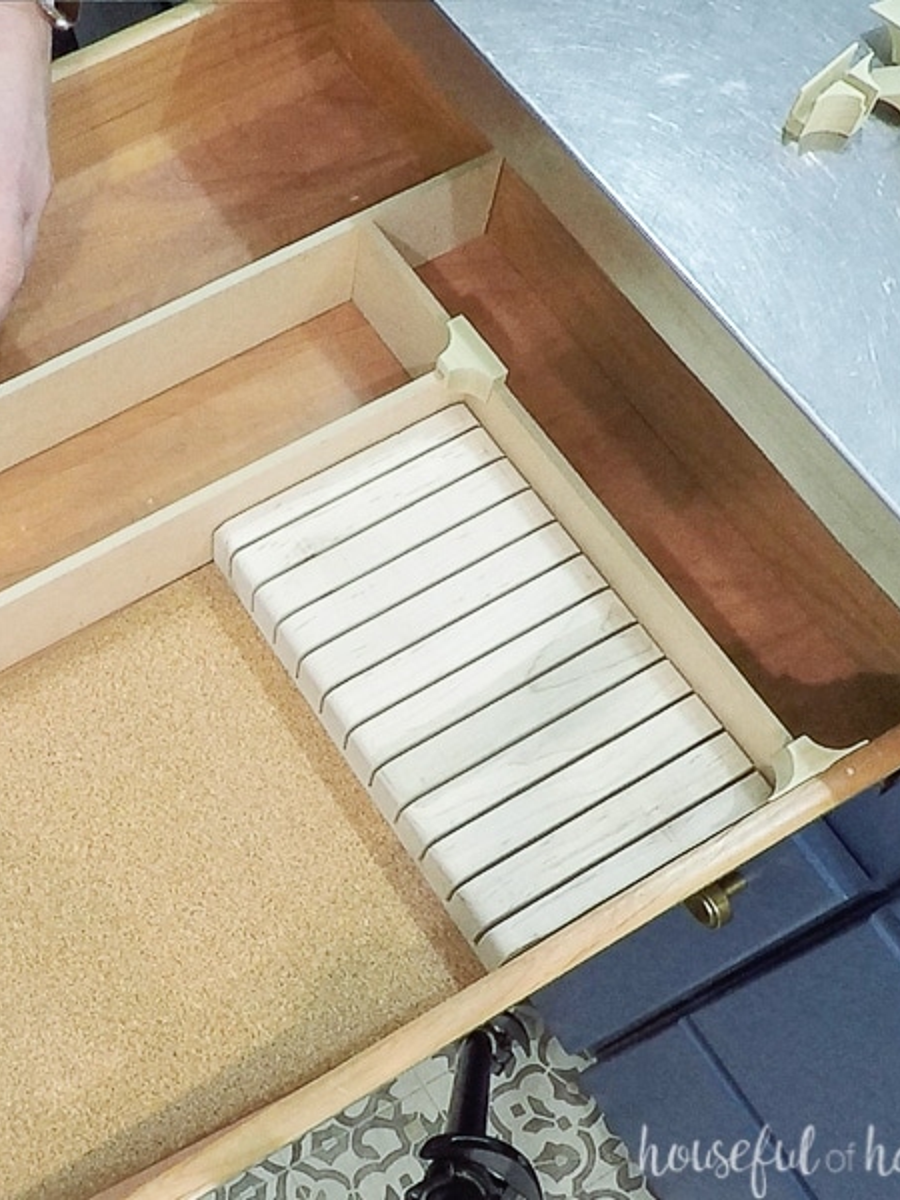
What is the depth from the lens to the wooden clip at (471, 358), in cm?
75.3
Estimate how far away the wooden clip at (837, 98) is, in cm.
53.0
